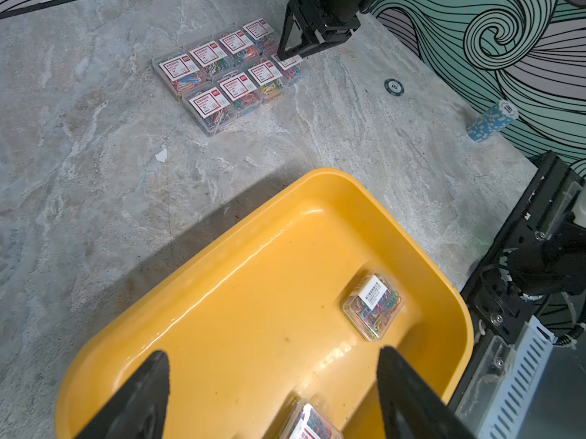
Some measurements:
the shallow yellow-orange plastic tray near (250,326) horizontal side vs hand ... left
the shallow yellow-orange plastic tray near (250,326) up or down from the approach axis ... down
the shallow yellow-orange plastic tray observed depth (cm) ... 32.1
